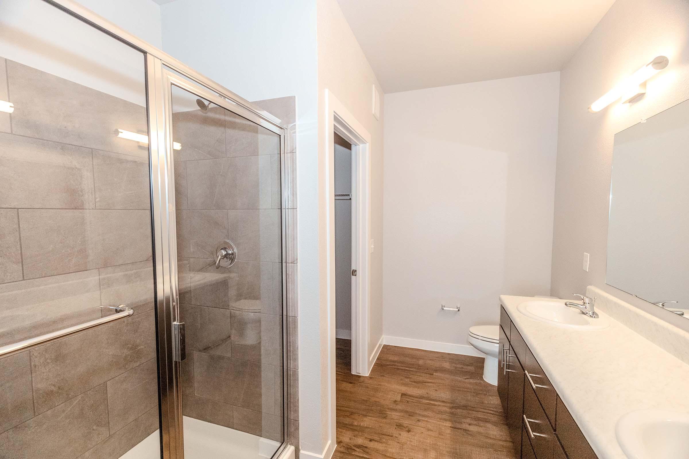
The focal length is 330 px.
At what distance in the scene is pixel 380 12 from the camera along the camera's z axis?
1916 mm

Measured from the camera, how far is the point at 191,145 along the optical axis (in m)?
1.18

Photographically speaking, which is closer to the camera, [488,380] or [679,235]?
[679,235]

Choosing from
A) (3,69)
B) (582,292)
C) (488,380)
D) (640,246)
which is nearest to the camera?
(3,69)

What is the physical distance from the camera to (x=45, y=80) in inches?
42.9

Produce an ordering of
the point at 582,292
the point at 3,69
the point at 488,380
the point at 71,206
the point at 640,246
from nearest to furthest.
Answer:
the point at 3,69 < the point at 71,206 < the point at 640,246 < the point at 582,292 < the point at 488,380

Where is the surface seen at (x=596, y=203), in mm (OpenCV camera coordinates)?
(1519, -155, 1960)

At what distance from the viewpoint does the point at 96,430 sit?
130cm

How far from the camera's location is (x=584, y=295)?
2.04m

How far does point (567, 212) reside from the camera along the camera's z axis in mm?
2428

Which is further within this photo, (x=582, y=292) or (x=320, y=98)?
(x=582, y=292)

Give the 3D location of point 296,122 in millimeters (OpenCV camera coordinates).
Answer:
(-239, -542, 1638)

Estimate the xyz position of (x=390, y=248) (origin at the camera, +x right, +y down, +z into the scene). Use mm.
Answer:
(457, 191, 3246)

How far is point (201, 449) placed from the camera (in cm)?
123

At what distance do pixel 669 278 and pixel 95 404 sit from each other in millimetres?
2371

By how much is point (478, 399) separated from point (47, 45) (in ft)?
9.68

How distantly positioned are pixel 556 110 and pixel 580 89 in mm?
450

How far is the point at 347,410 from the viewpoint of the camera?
222 cm

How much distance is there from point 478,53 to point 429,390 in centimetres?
254

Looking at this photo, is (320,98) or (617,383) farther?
(320,98)

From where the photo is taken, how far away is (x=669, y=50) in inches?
53.9

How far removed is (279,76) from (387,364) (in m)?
2.43

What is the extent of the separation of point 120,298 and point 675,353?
2154 millimetres
